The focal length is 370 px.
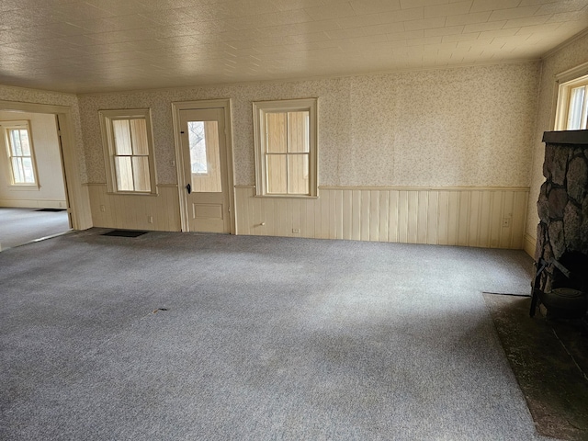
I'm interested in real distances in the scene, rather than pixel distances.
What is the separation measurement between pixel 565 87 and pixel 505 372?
130 inches

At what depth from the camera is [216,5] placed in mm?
2523

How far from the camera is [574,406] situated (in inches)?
78.2

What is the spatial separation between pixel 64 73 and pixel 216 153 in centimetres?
231

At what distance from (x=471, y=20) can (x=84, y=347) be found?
3951 mm

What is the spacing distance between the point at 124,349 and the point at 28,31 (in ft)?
8.75

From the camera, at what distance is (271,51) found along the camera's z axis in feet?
12.6

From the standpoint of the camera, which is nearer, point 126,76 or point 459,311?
point 459,311

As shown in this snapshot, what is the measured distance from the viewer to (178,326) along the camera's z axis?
9.82 feet

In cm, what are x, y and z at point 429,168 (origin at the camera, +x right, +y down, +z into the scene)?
(192, -74, 522)

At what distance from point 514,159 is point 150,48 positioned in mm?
4615

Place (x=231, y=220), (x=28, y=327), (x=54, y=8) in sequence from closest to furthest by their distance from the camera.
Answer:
(x=54, y=8) < (x=28, y=327) < (x=231, y=220)

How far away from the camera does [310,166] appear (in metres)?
5.67

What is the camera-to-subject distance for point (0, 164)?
9.27 m

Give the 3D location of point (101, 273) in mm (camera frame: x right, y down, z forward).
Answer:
(-2279, 625, 4359)

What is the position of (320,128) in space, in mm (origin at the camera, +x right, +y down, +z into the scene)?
(393, -1387, 5531)

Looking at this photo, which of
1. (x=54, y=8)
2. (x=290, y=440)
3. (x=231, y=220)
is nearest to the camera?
(x=290, y=440)

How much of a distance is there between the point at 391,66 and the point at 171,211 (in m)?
4.29

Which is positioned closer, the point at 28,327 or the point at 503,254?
the point at 28,327

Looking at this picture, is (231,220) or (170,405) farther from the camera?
(231,220)

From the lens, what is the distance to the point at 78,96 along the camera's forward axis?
260 inches

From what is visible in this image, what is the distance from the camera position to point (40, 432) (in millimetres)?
1878

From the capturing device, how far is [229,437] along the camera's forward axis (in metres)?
1.82
